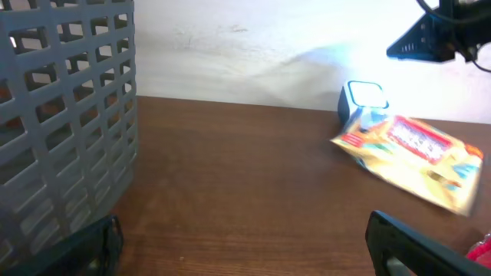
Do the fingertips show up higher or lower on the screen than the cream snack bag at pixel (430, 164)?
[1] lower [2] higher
[1]
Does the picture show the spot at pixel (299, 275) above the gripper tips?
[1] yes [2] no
[2]
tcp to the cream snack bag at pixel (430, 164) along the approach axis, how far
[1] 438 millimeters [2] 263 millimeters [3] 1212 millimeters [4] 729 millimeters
[2]
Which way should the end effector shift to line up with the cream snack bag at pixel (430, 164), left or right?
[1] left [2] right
[2]
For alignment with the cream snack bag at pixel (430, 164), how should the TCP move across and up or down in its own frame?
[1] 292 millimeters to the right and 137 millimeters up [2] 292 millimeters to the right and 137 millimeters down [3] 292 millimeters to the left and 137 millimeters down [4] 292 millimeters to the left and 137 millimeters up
[2]
